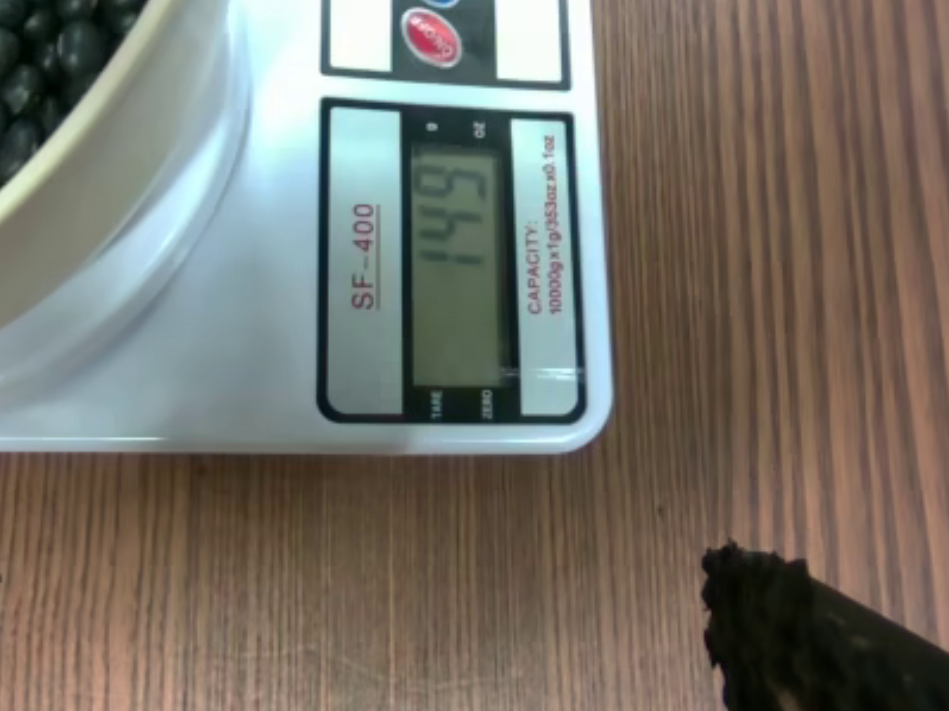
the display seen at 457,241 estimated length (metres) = 0.051
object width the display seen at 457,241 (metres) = 0.020
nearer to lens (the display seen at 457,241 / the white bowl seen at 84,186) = white bowl
